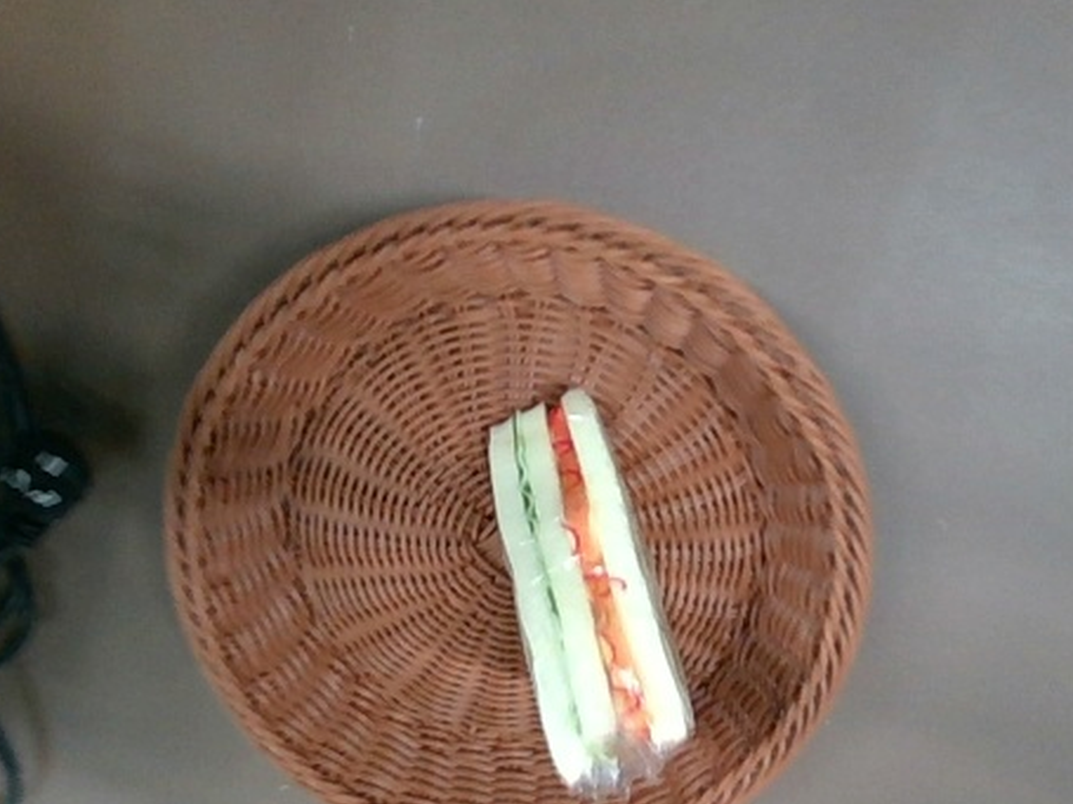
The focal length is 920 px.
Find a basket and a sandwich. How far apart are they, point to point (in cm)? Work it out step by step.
Basket: pixel (312, 621), depth ≈ 43.0 cm
Sandwich: pixel (583, 597), depth ≈ 32.8 cm
Gap across the image ≈ 12.8 cm
Depth gap = 43.0 - 32.8 = 10.2 cm
Straight-line distance = √(gap across the image² + depth gap²) = √(12.8² + 10.2²) = 16.4 cm
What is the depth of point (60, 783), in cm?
48.6
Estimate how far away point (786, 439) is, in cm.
36.2
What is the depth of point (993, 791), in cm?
45.5
